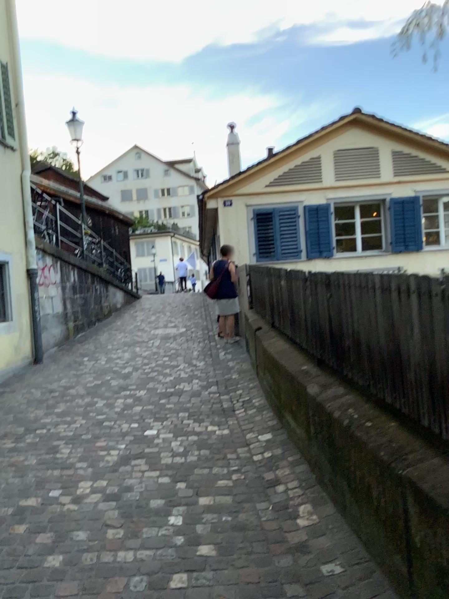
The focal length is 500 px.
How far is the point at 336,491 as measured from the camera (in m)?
2.60

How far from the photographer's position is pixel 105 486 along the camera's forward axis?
3131mm

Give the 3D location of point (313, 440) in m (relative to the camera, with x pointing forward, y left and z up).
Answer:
(3.07, -0.56, -0.91)

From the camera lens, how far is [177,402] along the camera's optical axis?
4.91 metres

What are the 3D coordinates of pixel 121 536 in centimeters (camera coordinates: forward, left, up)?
(257, 53, -126)

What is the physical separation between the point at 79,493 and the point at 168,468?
2.00ft

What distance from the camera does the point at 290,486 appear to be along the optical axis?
2.99m

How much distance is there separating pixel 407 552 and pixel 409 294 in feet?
3.10

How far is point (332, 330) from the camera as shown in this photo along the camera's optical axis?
2.92m

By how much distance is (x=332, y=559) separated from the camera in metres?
2.25

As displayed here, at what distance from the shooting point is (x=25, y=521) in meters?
2.73

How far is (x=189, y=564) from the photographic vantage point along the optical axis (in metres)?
2.31

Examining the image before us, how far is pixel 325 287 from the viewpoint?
9.82ft

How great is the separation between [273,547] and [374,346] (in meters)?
1.09

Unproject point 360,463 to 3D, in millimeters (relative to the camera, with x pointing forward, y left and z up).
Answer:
(2184, -602, -750)
